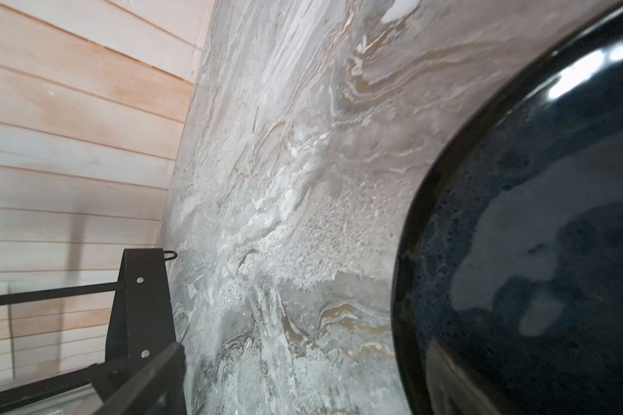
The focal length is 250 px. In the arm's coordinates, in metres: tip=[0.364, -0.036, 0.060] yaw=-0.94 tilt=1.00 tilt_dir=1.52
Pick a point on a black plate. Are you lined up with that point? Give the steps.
Black plate: at (547, 225)
Going straight down, the gripper lands at: (380, 325)
Offset right in the image: about 0.064 m
Offset up in the image: about 0.046 m
Image right, in the arm's axes = (cos(yaw), sin(yaw)) = (cos(-0.94), sin(-0.94)) = (0.590, -0.808)
Image up, in the arm's axes = (-sin(yaw), cos(yaw)) = (0.808, 0.590)
Move = offset right * image right + offset up * image up = 0.064 * (0.590, -0.808) + 0.046 * (0.808, 0.590) = (0.075, -0.025) m
New position = tip + move = (0.364, -0.036) + (0.075, -0.025) = (0.439, -0.061) m
Length of the move = sqrt(0.075^2 + (-0.025)^2) = 0.079 m
Lined up (within 0.02 m)? 0.079 >= 0.02, so no
